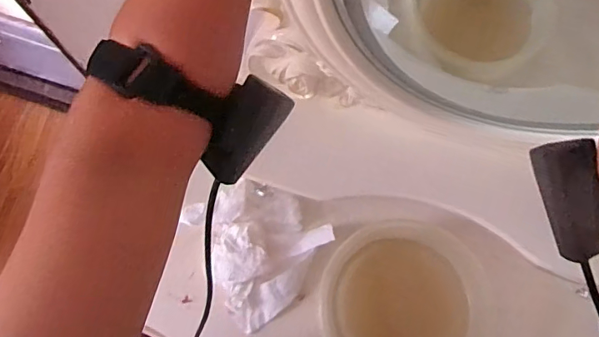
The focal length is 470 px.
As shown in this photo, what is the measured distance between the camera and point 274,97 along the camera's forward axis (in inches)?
12.00

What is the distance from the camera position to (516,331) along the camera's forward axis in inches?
26.83

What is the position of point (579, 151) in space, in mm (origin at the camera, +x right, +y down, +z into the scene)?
(157, -10, 262)

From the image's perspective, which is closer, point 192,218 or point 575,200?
point 575,200

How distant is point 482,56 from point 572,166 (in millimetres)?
691

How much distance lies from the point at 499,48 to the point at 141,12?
30.96 inches

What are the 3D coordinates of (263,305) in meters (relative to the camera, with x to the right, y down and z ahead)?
(-0.058, 0.221, 0.761)

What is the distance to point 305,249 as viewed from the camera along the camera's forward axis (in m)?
0.754

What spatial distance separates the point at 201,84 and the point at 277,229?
0.550 m

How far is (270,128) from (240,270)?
0.466 metres

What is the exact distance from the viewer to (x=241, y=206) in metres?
0.770

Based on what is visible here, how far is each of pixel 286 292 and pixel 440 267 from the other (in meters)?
0.249

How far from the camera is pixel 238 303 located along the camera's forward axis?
0.751m

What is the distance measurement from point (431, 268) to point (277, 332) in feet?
0.877

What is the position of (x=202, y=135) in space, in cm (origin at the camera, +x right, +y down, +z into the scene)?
(-5.7, -2.0, 27.5)

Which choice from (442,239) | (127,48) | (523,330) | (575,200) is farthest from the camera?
(442,239)

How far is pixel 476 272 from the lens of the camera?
0.719 meters

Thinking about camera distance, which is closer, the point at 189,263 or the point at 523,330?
the point at 523,330

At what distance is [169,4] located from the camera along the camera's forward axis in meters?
0.246

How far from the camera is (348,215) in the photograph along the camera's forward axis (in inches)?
31.17

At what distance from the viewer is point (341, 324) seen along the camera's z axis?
731mm

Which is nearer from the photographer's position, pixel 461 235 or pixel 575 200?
pixel 575 200

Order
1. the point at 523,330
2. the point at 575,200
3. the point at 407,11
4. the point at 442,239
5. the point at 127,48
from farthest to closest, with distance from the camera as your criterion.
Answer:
the point at 407,11 → the point at 442,239 → the point at 523,330 → the point at 575,200 → the point at 127,48
